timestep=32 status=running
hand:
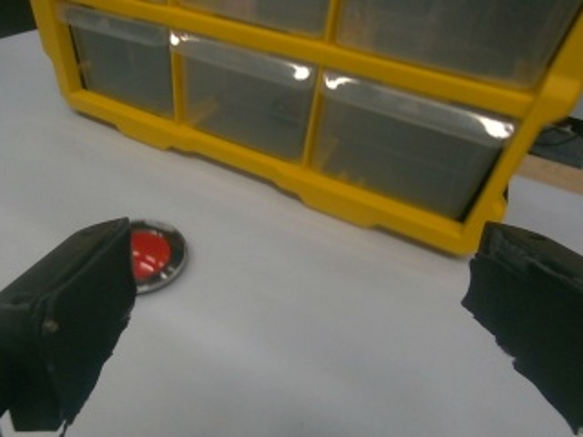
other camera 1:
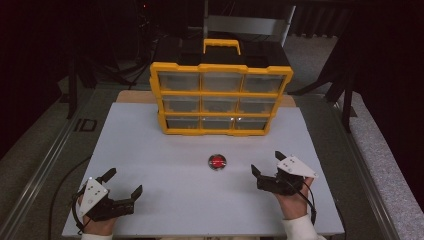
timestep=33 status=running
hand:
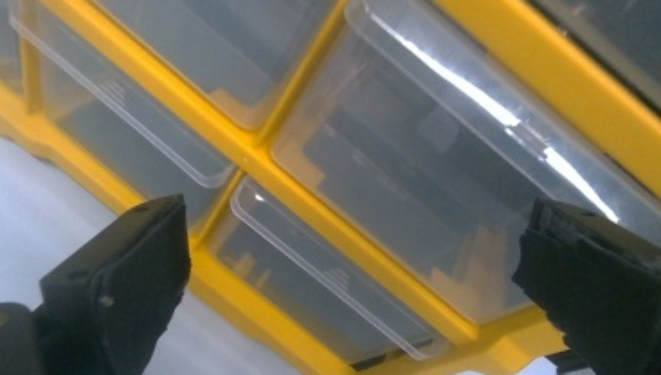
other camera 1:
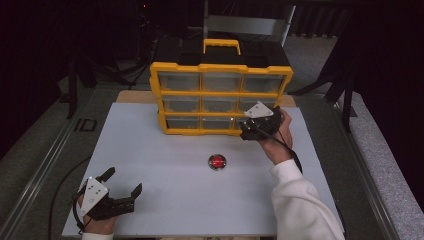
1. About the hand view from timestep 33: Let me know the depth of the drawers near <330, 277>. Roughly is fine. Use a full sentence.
The drawers near <330, 277> lie at roughly 7 inches from the camera.
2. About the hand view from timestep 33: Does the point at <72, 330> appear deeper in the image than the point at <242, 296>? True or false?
false
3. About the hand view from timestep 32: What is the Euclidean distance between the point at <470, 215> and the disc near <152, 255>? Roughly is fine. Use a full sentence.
The distance separating the point at <470, 215> and the disc near <152, 255> is roughly 8 inches.
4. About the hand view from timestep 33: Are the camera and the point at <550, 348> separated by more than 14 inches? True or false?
false
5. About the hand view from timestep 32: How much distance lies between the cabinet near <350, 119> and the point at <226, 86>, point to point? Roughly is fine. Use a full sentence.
A string stretched from the cabinet near <350, 119> to the point at <226, 86> would measure 4 inches.
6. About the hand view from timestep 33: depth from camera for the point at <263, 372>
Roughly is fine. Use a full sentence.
The point at <263, 372> appears at a camera distance of 9 inches.
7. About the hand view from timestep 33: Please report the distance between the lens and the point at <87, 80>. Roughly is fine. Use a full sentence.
Relative to the camera, the point at <87, 80> sits at a depth of 6 inches.
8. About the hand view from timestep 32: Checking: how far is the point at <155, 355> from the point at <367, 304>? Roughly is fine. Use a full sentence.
Measured point to point, the point at <155, 355> and the point at <367, 304> are 5 inches apart.
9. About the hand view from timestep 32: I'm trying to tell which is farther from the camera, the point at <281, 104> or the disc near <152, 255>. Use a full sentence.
As for the point at <281, 104> and the disc near <152, 255>, the farther away is the point at <281, 104>.
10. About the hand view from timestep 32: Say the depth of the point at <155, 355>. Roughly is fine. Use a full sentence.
Seen from the camera, the point at <155, 355> lies at a depth of 8 inches.
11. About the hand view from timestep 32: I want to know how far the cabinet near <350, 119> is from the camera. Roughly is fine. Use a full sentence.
Seen from the camera, the cabinet near <350, 119> lies at a depth of 11 inches.
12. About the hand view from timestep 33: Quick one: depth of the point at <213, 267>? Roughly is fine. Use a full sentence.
The estimated depth of the point at <213, 267> from the camera is 9 inches.
